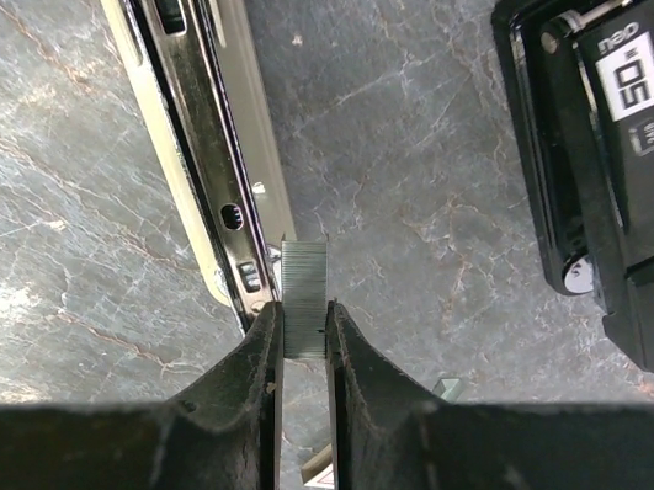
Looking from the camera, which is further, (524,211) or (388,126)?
(524,211)

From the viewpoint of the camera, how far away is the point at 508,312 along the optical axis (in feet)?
0.796

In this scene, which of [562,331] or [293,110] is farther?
[562,331]

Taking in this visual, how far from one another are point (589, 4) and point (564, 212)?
0.085 m

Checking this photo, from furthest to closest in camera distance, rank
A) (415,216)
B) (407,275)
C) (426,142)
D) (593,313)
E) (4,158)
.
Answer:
(593,313), (407,275), (415,216), (426,142), (4,158)

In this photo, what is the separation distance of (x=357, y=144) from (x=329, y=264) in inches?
2.07

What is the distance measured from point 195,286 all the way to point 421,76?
0.363 feet

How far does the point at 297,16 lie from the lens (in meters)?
0.132

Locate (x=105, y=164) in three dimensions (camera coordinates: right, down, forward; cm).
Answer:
(-6.8, -2.5, 14.5)

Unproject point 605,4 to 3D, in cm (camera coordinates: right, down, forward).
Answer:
(7.0, -6.1, 12.3)

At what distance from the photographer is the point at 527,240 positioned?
0.696 ft

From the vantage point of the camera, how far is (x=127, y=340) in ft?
0.639

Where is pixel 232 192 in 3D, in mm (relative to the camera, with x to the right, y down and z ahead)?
(-26, -14, 129)

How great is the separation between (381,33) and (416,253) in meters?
0.091

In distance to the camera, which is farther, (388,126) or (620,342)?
(620,342)

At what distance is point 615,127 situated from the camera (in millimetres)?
132

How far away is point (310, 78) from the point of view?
14.4cm

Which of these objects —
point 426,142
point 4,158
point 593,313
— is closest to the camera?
point 4,158

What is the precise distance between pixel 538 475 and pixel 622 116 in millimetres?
128

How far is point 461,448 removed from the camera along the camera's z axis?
3.3 centimetres

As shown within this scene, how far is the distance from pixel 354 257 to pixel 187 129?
96 millimetres

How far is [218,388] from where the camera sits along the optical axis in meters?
0.084

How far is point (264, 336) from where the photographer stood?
0.113 meters
